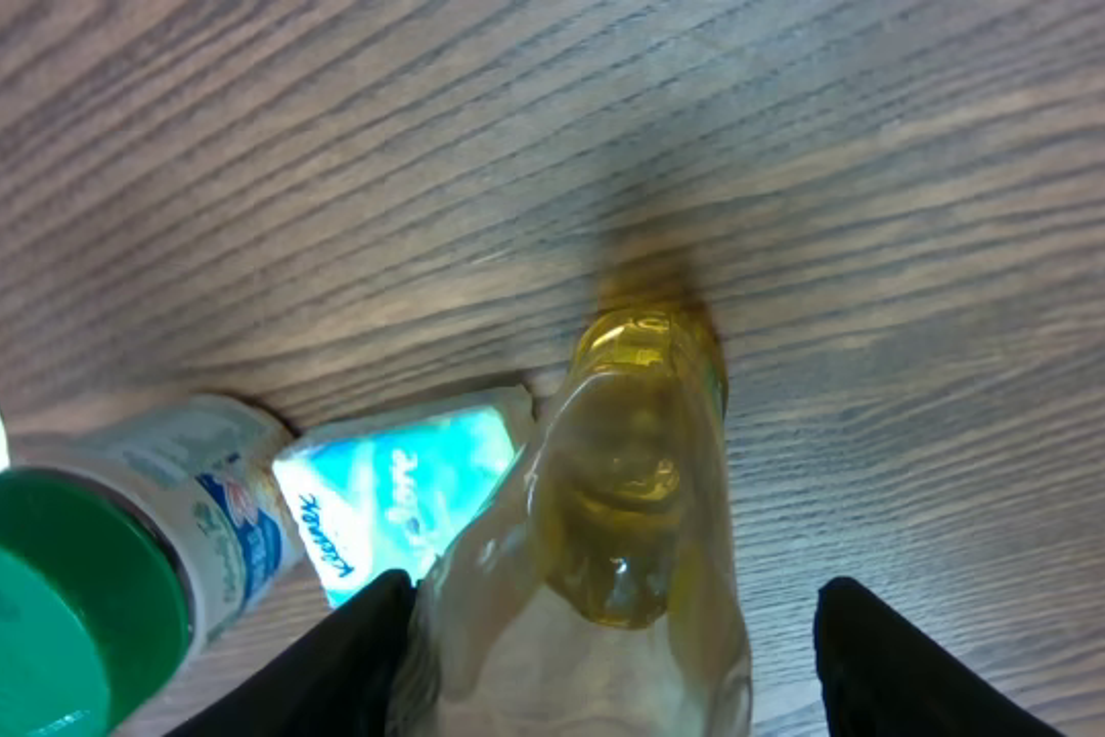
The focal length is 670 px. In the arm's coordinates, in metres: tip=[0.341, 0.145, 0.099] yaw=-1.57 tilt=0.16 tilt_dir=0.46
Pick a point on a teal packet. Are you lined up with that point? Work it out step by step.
Teal packet: pixel (389, 478)
Spot straight below the gripper: (667, 383)
Error right in the image ~ -0.075 m
Error up in the image ~ -0.021 m
Image right, in the arm's axes = (cos(yaw), sin(yaw)) = (cos(-1.57), sin(-1.57)) = (0.001, -1.000)
Image up, in the arm's axes = (-sin(yaw), cos(yaw)) = (1.000, 0.001)
Move = error right * image right + error up * image up = -0.075 * (0.001, -1.000) + (-0.021) * (1.000, 0.001) = (-0.021, 0.075) m
New position = tip + move = (0.341, 0.145) + (-0.021, 0.075) = (0.320, 0.220) m
Distance to move = sqrt((-0.021)**2 + 0.075**2) = 0.078 m
Lined up (within 0.02 m)? 0.078 >= 0.02, so no
